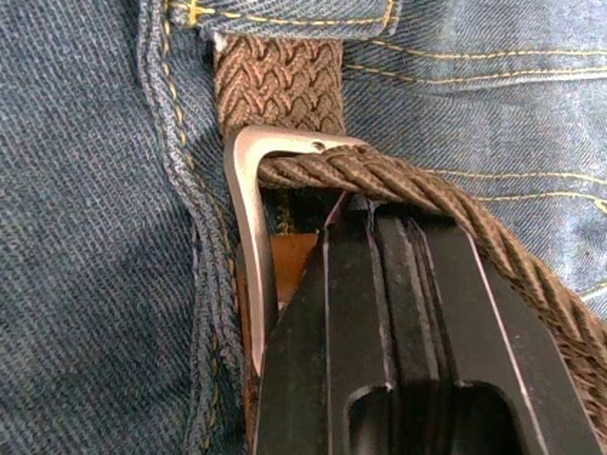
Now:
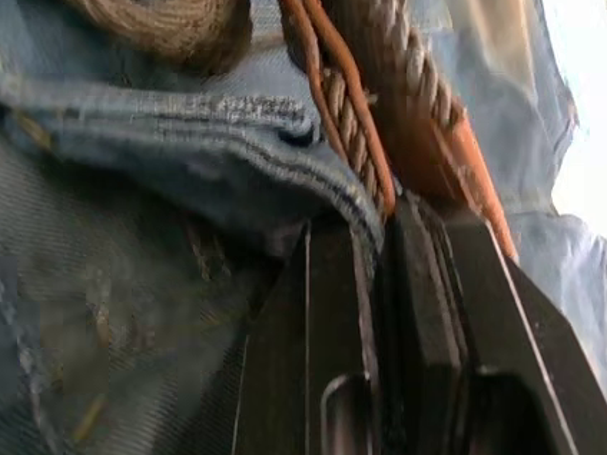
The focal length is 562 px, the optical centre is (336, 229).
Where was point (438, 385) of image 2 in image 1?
on the gripper
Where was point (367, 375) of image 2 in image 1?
on the gripper
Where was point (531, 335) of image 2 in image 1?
on the gripper
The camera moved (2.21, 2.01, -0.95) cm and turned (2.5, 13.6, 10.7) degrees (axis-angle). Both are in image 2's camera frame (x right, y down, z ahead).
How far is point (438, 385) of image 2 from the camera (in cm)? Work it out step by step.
In image 1: it moves with the camera, so can't triangulate
Estimated depth ≈ 6.0 cm
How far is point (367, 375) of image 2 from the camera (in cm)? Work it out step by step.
In image 1: it moves with the camera, so can't triangulate
Estimated depth ≈ 5.9 cm
